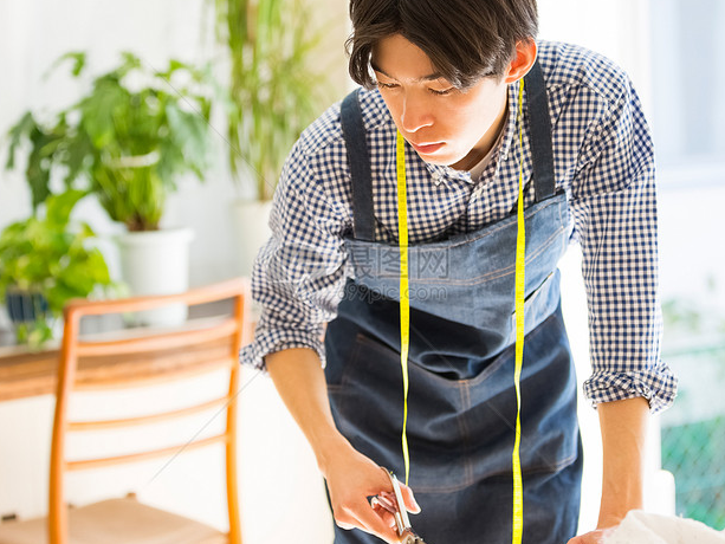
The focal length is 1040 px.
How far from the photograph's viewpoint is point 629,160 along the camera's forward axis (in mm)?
1057

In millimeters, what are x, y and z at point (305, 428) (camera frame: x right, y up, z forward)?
(-60, -166, 1097)

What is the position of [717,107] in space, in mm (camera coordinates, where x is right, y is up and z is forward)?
(1087, 505, 3189)

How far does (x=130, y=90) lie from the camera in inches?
93.6

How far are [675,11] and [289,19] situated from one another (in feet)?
4.22

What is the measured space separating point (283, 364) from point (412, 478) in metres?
0.21

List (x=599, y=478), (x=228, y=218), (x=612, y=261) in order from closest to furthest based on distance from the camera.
(x=612, y=261), (x=599, y=478), (x=228, y=218)

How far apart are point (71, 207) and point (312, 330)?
3.53 feet

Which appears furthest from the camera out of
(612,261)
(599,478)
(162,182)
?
(162,182)

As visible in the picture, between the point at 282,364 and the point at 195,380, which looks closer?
the point at 282,364

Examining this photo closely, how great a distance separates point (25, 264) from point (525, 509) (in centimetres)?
123

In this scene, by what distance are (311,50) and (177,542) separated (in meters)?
1.21

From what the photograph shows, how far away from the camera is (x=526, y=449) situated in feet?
3.90

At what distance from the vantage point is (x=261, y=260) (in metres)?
1.17

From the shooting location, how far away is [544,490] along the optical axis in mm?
1198

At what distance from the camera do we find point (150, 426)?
2.02m

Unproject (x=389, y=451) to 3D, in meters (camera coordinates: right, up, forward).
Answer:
(0.03, -0.21, 1.23)

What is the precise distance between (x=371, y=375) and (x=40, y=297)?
3.36ft

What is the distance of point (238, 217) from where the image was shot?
2.33m

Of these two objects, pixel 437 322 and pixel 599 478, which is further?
pixel 599 478

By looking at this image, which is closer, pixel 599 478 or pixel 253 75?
pixel 599 478

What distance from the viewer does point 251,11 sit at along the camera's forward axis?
90.2 inches

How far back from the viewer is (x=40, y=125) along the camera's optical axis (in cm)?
215
